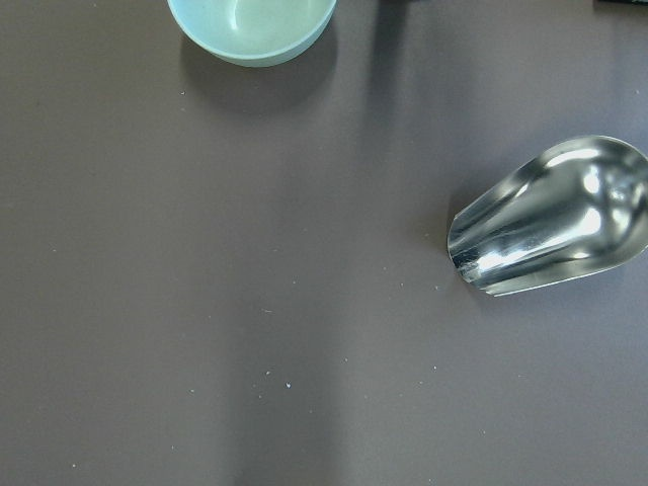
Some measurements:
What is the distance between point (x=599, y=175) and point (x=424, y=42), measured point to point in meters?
0.17
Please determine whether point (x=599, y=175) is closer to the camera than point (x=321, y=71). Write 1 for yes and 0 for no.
1
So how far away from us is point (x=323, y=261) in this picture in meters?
0.38
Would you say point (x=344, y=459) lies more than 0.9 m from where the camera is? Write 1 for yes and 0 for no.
0
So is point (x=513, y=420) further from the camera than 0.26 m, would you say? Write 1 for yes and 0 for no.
1
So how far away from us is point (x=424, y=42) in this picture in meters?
0.39
